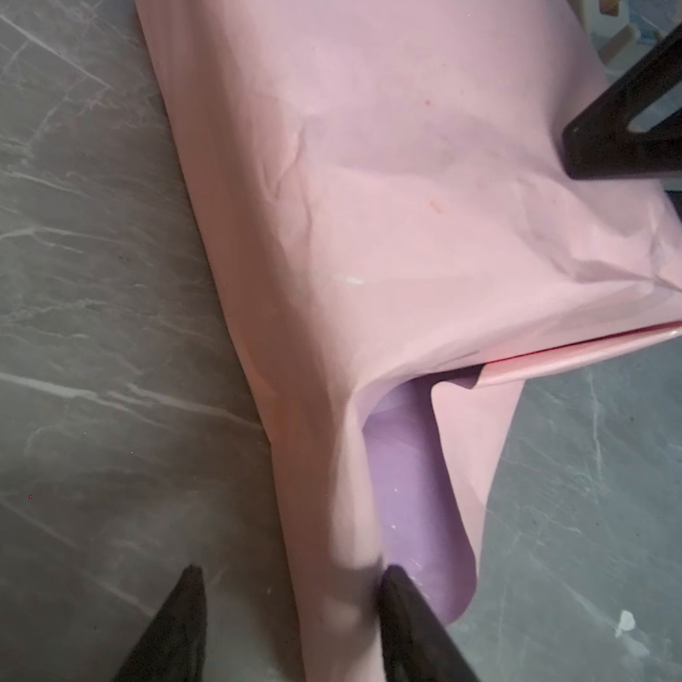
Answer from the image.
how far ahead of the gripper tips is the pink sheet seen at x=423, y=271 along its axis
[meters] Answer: 0.021 m.
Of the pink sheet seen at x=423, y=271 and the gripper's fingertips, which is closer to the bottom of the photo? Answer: The gripper's fingertips.
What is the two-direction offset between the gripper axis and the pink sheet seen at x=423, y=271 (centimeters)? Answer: 2.7 cm right / 6.2 cm up.
